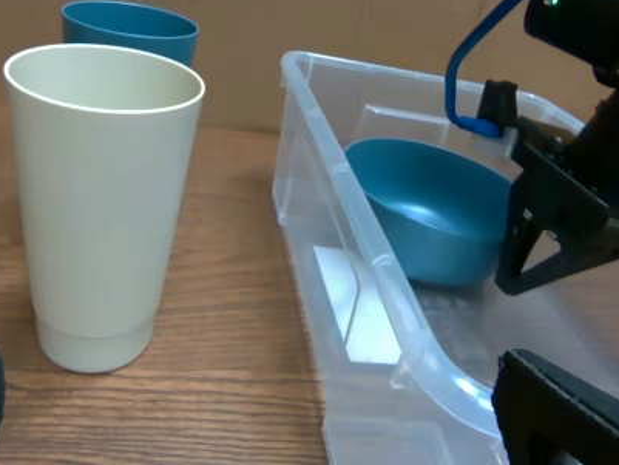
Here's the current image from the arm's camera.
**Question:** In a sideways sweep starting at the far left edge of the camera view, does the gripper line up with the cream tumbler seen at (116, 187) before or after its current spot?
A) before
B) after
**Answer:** A) before

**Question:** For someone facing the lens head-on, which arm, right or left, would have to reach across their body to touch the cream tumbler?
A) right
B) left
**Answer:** B) left

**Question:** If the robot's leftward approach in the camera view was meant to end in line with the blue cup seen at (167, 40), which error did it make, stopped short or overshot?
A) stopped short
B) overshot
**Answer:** A) stopped short

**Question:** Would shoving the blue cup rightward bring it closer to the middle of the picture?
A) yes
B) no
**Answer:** A) yes

